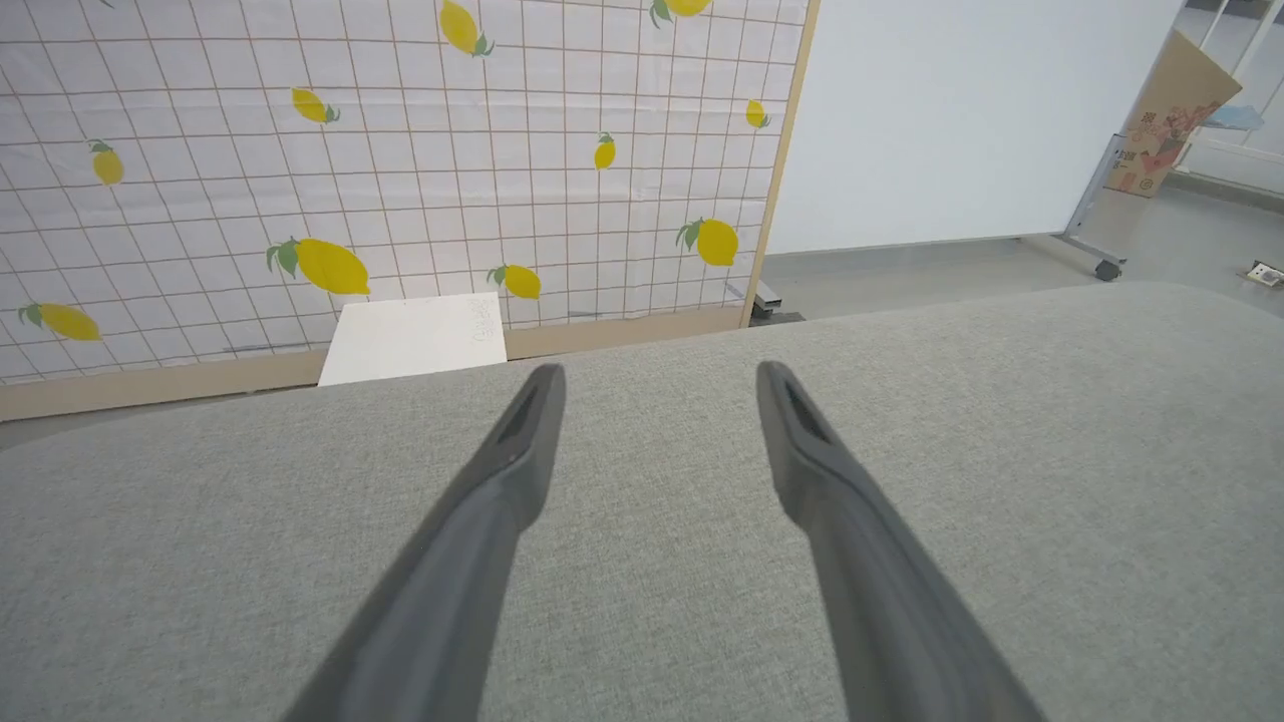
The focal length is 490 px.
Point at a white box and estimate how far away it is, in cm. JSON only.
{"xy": [415, 335], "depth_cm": 62.4}
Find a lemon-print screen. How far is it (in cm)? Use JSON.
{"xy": [381, 150], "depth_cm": 57.3}
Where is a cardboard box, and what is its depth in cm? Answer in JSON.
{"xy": [1170, 111], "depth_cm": 163.4}
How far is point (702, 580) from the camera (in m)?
0.18
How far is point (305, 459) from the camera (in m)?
0.21
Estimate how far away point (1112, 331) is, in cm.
36.9
